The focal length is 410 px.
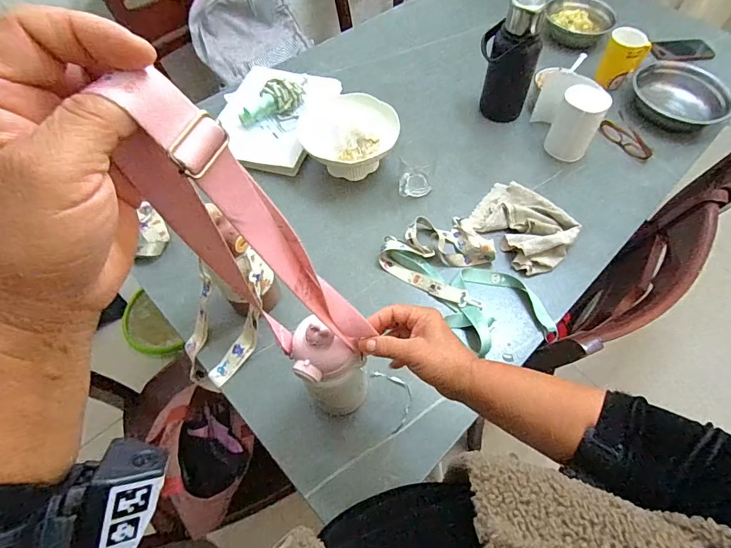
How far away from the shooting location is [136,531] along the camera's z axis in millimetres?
223

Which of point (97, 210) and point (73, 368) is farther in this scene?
point (73, 368)

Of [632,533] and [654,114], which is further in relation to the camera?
[654,114]

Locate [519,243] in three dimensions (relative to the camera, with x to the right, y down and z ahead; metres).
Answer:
(0.272, -0.054, 0.697)

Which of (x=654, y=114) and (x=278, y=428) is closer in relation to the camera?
(x=278, y=428)

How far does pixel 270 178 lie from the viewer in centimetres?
82.1

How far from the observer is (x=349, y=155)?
29.97 inches

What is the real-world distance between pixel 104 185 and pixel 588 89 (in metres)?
0.82

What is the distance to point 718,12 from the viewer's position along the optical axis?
49.00 inches

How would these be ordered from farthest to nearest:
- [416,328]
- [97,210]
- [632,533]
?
[416,328] > [632,533] > [97,210]

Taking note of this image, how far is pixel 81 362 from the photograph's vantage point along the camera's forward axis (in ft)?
0.70

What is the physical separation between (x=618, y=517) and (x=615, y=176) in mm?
769

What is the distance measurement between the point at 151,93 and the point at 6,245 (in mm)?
79

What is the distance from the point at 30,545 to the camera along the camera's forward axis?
199 millimetres

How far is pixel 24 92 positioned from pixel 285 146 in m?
0.70

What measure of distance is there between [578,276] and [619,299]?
0.283 feet

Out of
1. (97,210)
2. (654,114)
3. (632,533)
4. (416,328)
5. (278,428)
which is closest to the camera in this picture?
(97,210)

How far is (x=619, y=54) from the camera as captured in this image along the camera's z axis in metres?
0.84

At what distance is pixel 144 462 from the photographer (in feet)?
0.73

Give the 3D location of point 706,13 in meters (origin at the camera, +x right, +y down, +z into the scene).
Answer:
(1.163, -0.888, 1.271)

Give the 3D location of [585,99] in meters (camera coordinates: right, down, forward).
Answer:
(0.413, -0.327, 0.724)

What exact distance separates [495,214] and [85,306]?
669mm

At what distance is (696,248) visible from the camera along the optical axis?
0.60m
